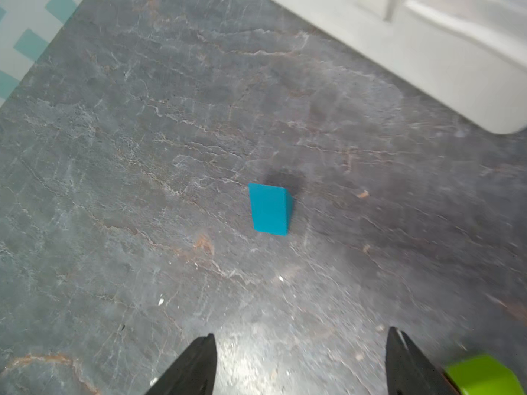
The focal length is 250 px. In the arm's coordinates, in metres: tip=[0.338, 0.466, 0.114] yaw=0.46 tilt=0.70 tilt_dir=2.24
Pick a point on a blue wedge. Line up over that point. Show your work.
Blue wedge: at (270, 209)
Where the gripper would land: (315, 317)
Offset right in the picture ≈ -0.033 m
Offset up in the picture ≈ 0.075 m
Picture right, in the arm's axes = (cos(yaw), sin(yaw)) = (cos(0.46), sin(0.46)) = (0.896, 0.444)
Picture up, in the arm's axes = (-sin(yaw), cos(yaw)) = (-0.444, 0.896)
Move = offset right × picture right + offset up × picture up = -0.033 × (0.896, 0.444) + 0.075 × (-0.444, 0.896) = (-0.063, 0.053) m
Goal = tip + move = (0.338, 0.466) + (-0.063, 0.053) = (0.275, 0.519) m
Length of the move = √((-0.063)² + 0.053²) = 0.082 m
Lined up to begin with (within 0.02 m)? 0.082 ≥ 0.02, so no
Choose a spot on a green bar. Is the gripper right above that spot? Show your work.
Green bar: at (497, 393)
Where the gripper would land: (315, 317)
Offset right in the picture ≈ 0.103 m
Offset up in the picture ≈ -0.030 m
Picture right, in the arm's axes = (cos(yaw), sin(yaw)) = (cos(0.46), sin(0.46)) = (0.896, 0.444)
Picture up, in the arm's axes = (-sin(yaw), cos(yaw)) = (-0.444, 0.896)
Move = offset right × picture right + offset up × picture up = 0.103 × (0.896, 0.444) + (-0.030) × (-0.444, 0.896) = (0.106, 0.019) m
Goal = tip + move = (0.338, 0.466) + (0.106, 0.019) = (0.444, 0.485) m
Length of the move = √(0.106² + 0.019²) = 0.108 m
Lined up (within 0.02 m)? 0.108 ≥ 0.02, so no
